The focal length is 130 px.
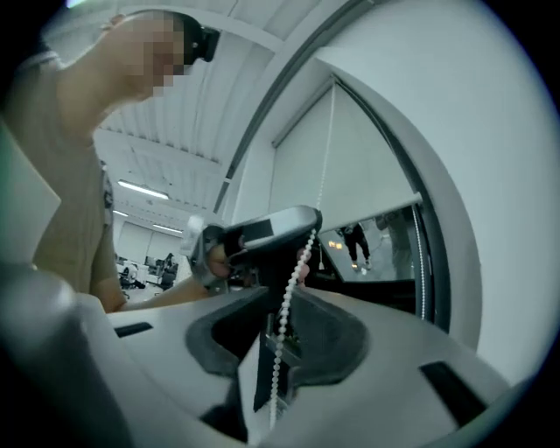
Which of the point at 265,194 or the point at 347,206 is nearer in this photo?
the point at 347,206

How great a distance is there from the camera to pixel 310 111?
29.98 inches

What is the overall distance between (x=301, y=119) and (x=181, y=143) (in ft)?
5.425

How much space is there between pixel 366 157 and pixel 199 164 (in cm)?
206.3

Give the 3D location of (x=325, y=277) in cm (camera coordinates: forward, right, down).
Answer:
(96.6, 38.4, 42.5)

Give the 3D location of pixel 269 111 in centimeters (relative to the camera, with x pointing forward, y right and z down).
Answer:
(90.2, -5.8, -92.3)

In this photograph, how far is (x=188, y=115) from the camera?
1.098 m

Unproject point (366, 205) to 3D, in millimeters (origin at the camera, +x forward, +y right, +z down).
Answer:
(282, 214, -44)

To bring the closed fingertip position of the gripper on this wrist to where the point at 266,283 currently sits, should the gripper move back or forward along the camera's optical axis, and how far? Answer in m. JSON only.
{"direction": "forward", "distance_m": 0.042}

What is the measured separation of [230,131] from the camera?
4.430 feet

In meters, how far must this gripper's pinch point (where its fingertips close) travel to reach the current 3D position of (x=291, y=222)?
0.061

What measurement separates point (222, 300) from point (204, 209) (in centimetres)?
377.4

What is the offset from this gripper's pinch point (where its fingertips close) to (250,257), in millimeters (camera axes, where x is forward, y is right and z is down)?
(39, -23, -15)

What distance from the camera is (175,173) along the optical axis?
2.026 meters

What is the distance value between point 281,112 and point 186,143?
1.411 metres

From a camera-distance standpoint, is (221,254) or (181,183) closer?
(221,254)

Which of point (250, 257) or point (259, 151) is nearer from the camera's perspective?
point (250, 257)

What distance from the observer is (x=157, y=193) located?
2.078m

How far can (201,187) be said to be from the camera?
7.967 feet

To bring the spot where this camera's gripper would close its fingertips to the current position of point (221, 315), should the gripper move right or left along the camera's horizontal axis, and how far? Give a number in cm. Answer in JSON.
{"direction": "left", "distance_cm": 2.5}

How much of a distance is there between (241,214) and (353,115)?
0.746 metres

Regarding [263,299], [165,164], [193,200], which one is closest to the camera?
[263,299]

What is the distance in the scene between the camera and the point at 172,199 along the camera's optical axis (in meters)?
2.858

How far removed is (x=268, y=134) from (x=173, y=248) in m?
6.260

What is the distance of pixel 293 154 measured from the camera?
0.754m

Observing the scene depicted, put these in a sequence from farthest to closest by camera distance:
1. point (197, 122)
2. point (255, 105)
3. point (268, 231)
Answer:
point (197, 122) → point (255, 105) → point (268, 231)

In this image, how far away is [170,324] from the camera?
0.046 metres
